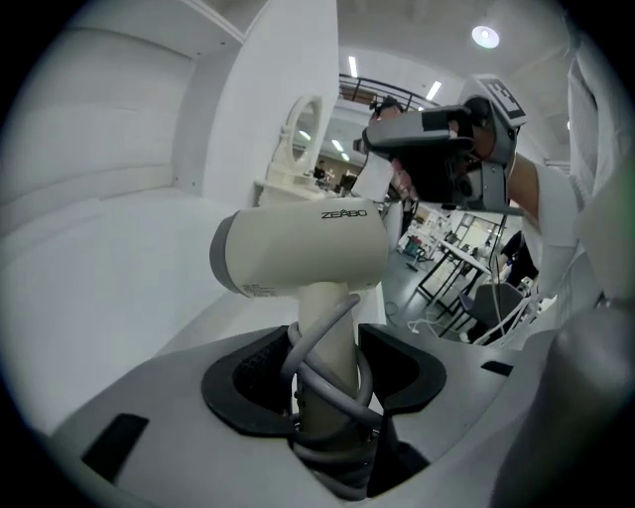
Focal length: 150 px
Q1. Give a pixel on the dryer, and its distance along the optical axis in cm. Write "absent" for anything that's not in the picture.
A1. (297,252), 8 centimetres

